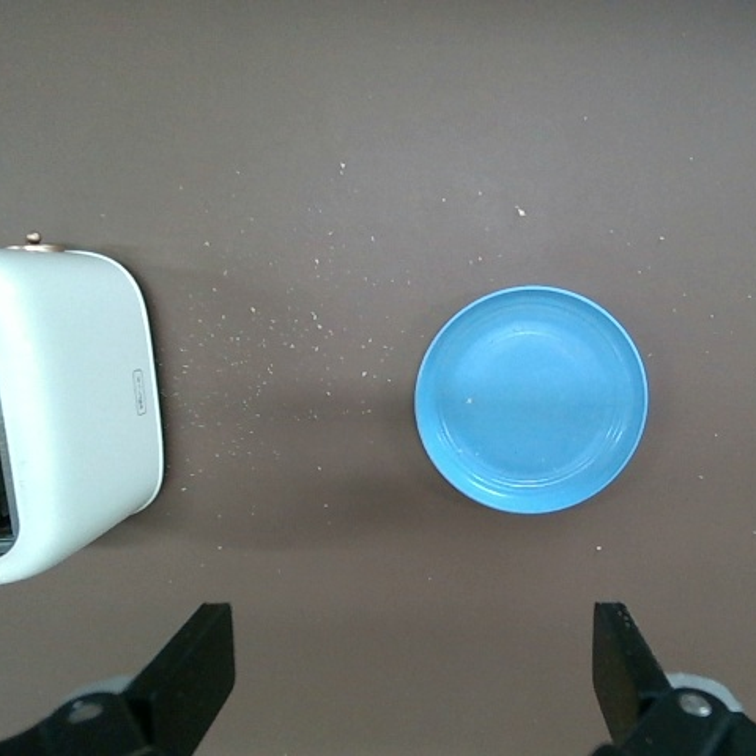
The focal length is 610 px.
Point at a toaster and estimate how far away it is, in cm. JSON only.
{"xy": [55, 457], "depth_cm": 39.5}
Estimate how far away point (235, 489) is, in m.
0.558
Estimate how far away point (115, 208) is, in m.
0.515
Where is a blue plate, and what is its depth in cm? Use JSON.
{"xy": [531, 394], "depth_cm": 53.7}
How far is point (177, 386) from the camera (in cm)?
54.2
